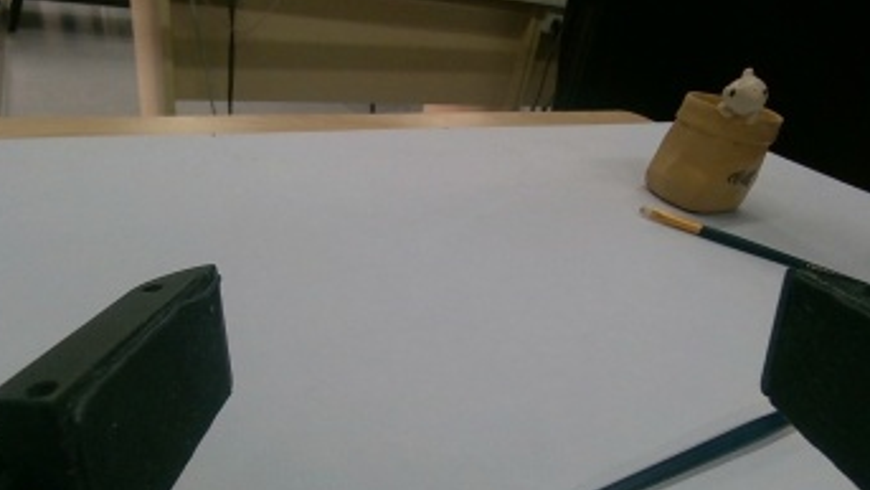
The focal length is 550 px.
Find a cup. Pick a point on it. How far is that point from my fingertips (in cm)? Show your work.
Where the fingertips would meet: pixel (488, 289), depth ≈ 11.2 cm
Cup: pixel (711, 153), depth ≈ 40.5 cm
Ahead = object depth - fingertip depth = 40.5 - 11.2 = 29.3 cm
Right of the fingertips ≈ 19.1 cm
Down from the fingertips ≈ -9.5 cm
Straight-line distance = sqrt(ahead^2 + right^2 + down^2) = sqrt(29.3^2 + 19.1^2 + (-9.5)^2) = 36.2 cm
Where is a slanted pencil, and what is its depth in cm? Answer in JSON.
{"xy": [736, 242], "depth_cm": 38.6}
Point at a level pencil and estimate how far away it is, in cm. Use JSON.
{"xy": [688, 460], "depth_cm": 20.2}
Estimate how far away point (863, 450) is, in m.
0.075
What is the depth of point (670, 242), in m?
0.377
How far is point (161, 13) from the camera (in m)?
1.327
